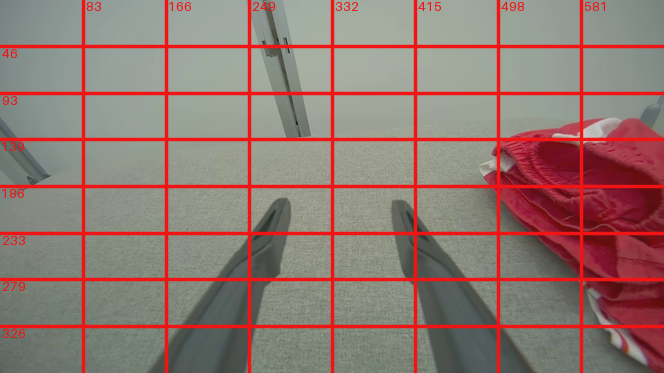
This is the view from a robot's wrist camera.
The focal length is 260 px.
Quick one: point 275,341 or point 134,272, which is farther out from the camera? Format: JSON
{"value": "point 134,272"}

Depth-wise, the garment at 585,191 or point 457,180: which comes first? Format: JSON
{"value": "garment at 585,191"}

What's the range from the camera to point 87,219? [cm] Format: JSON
{"value_cm": 32.1}

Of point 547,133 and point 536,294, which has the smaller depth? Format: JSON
{"value": "point 536,294"}

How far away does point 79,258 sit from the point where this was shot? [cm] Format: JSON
{"value_cm": 26.4}

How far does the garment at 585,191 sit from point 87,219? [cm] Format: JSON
{"value_cm": 50.9}

